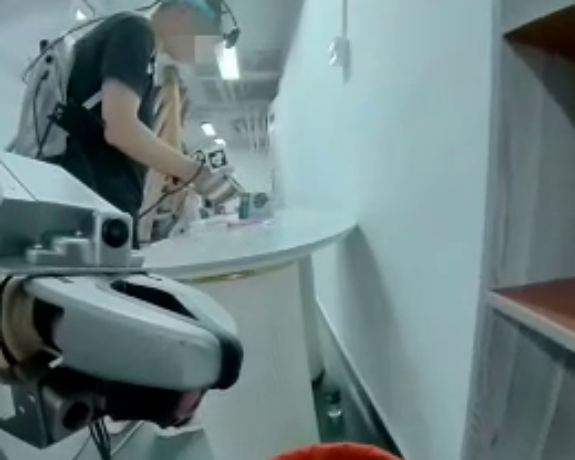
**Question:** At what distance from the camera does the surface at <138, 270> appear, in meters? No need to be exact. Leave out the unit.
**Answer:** 0.22

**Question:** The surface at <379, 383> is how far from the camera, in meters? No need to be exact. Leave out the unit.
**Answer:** 0.93

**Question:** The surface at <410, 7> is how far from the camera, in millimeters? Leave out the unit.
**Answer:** 653

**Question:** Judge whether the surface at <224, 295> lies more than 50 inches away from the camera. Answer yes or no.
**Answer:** no

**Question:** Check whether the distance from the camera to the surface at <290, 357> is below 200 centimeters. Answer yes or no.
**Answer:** yes

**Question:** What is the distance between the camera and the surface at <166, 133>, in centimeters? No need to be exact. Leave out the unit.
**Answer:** 383

